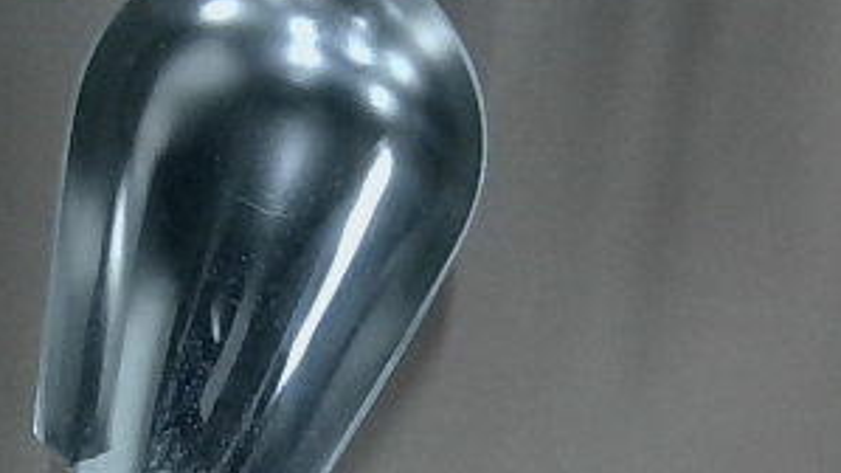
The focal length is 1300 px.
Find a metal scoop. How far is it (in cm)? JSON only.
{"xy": [271, 181], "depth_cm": 30.5}
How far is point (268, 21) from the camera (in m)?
0.30
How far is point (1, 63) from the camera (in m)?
0.34
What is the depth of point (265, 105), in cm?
30.1
